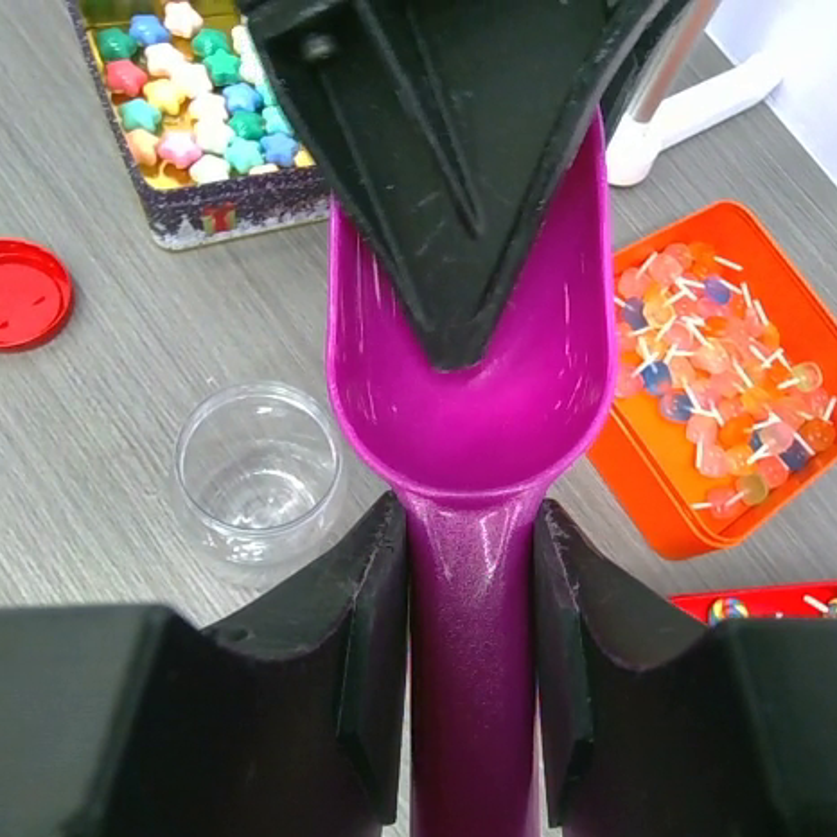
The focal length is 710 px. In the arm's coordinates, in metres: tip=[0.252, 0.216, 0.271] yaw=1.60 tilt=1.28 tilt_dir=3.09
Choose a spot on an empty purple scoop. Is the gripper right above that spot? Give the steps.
Empty purple scoop: pixel (467, 396)
Going straight down, the gripper lands at: (474, 515)
Gap right in the image ≈ -0.003 m
Gap up in the image ≈ 0.026 m
Image right, in the arm's axes = (cos(yaw), sin(yaw)) = (cos(1.60), sin(1.60)) = (-0.029, 1.000)
Image up, in the arm's axes = (-sin(yaw), cos(yaw)) = (-1.000, -0.029)
Move = gap right × image right + gap up × image up = -0.003 × (-0.029, 1.000) + 0.026 × (-1.000, -0.029) = (-0.026, -0.004) m
Target = tip + move = (0.252, 0.216) + (-0.026, -0.004) = (0.226, 0.212) m
Length of the move = √((-0.026)² + (-0.004)²) = 0.026 m
Lined up (within 0.02 m)? 0.026 ≥ 0.02, so no
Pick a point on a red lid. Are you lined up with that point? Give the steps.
Red lid: pixel (0, 293)
Going straight down, the gripper lands at: (474, 515)
Gap right in the image ≈ -0.205 m
Gap up in the image ≈ 0.171 m
Image right, in the arm's axes = (cos(yaw), sin(yaw)) = (cos(1.60), sin(1.60)) = (-0.029, 1.000)
Image up, in the arm's axes = (-sin(yaw), cos(yaw)) = (-1.000, -0.029)
Move = gap right × image right + gap up × image up = -0.205 × (-0.029, 1.000) + 0.171 × (-1.000, -0.029) = (-0.165, -0.210) m
Target = tip + move = (0.252, 0.216) + (-0.165, -0.210) = (0.087, 0.006) m
Length of the move = √((-0.165)² + (-0.210)²) = 0.267 m
Lined up (within 0.02 m)? 0.267 ≥ 0.02, so no
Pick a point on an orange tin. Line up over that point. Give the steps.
Orange tin: pixel (737, 387)
Going straight down, the gripper lands at: (474, 515)
Gap right in the image ≈ 0.249 m
Gap up in the image ≈ 0.175 m
Image right, in the arm's axes = (cos(yaw), sin(yaw)) = (cos(1.60), sin(1.60)) = (-0.029, 1.000)
Image up, in the arm's axes = (-sin(yaw), cos(yaw)) = (-1.000, -0.029)
Move = gap right × image right + gap up × image up = 0.249 × (-0.029, 1.000) + 0.175 × (-1.000, -0.029) = (-0.182, 0.244) m
Target = tip + move = (0.252, 0.216) + (-0.182, 0.244) = (0.070, 0.460) m
Length of the move = √((-0.182)² + 0.244²) = 0.304 m
Already lined up (within 0.02 m)? 0.304 ≥ 0.02, so no
